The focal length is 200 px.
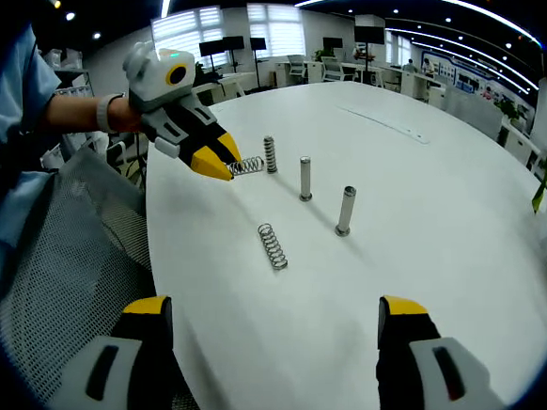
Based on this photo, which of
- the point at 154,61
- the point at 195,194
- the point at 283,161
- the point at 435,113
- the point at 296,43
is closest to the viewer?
the point at 154,61

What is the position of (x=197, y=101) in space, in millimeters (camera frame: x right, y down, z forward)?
(-102, -140, 228)

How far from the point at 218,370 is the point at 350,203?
197mm

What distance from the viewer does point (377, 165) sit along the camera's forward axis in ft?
1.013

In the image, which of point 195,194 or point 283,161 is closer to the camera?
point 195,194

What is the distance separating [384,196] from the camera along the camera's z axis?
25.2 cm

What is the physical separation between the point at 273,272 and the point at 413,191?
24.1 centimetres

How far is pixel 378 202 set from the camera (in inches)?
9.60

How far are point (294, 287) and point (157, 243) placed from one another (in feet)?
0.615

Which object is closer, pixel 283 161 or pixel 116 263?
pixel 116 263

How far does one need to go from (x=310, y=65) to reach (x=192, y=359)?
418.3 centimetres

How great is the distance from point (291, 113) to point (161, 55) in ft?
1.477

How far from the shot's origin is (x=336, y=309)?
154 mm

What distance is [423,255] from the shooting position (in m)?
0.175

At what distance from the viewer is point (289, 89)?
0.834 m

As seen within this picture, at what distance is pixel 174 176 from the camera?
0.352 meters

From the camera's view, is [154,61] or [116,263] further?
[116,263]

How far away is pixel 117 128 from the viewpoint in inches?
8.02

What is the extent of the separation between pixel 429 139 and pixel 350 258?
44.4 centimetres

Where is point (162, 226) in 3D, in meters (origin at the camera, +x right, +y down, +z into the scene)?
(-0.161, 0.030, 0.254)

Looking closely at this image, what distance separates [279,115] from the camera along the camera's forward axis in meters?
0.537

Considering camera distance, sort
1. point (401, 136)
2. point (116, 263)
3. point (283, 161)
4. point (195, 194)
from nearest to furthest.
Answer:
point (116, 263) < point (195, 194) < point (283, 161) < point (401, 136)

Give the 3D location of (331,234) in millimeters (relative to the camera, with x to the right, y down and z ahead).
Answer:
(65, 33, 216)
